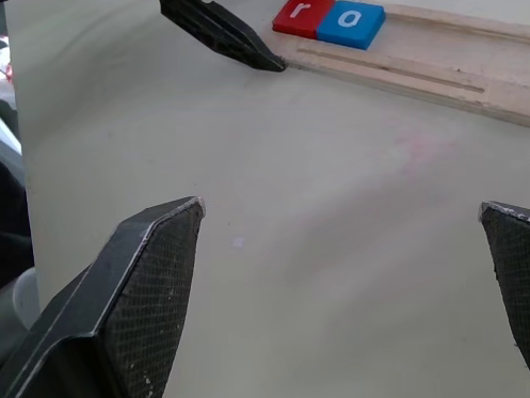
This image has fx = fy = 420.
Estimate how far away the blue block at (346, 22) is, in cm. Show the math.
True size: about 3.2 cm
Opposite edges: (324, 18), (379, 29)
Size in pixels = sqrt((379 - 324)^2 + (29 - 18)^2) = 56 px
Distance from the camera = focal length * true size / size in pixels = 420 * 3.2 / 56 = 24.0 cm
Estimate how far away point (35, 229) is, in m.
0.223
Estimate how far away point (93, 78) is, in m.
0.280
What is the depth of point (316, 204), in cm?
18.4
